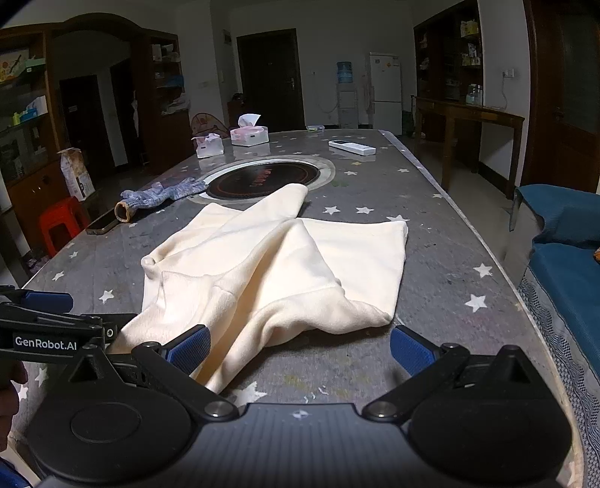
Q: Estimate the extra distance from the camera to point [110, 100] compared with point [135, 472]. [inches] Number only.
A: 132.6
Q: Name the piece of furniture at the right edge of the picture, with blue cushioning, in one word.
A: Sofa
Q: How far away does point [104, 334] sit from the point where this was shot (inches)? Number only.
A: 5.0
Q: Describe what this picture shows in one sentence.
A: A gripper is held over a grey, star-patterned table with a crumpled cream cloth on it, in a room with a blue sofa, wooden shelves and a white fridge.
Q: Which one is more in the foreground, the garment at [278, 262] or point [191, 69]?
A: garment at [278, 262]
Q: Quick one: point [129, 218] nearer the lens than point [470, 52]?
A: yes
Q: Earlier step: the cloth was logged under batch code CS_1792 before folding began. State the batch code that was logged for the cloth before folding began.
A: The batch code logged for the cloth was CS_1792.
